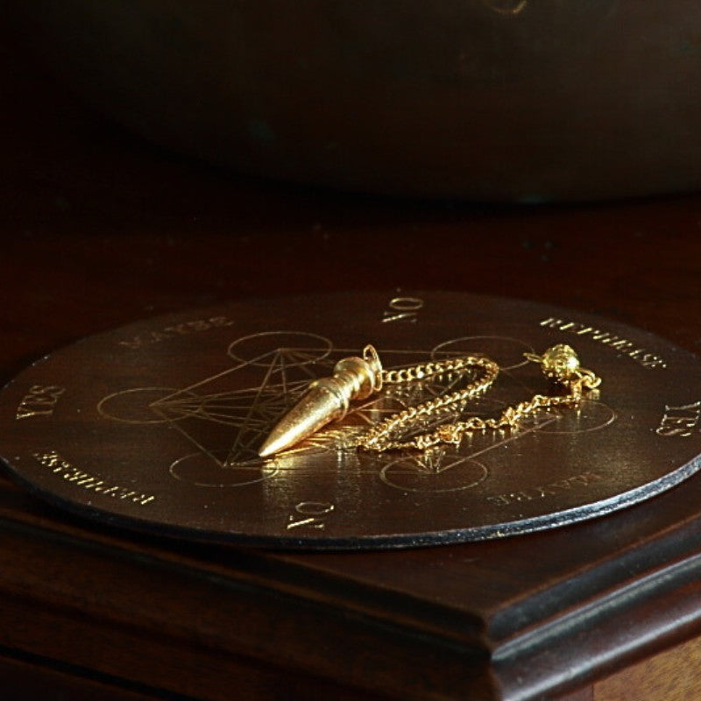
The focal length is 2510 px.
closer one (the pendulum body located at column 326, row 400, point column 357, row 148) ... The pendulum body located at column 326, row 400
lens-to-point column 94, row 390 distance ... 54 cm
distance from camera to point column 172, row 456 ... 50 cm
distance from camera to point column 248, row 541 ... 47 cm
